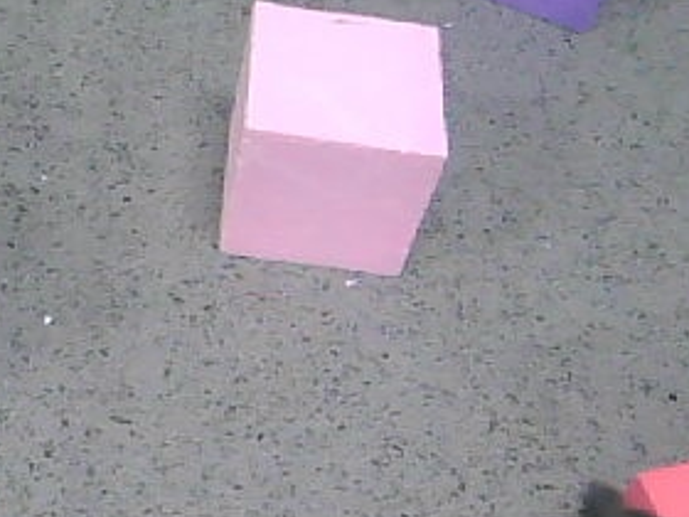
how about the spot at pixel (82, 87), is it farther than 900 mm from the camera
No.
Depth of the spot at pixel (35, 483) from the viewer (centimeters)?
33.6 cm.
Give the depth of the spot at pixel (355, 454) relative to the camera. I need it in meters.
0.364 m.
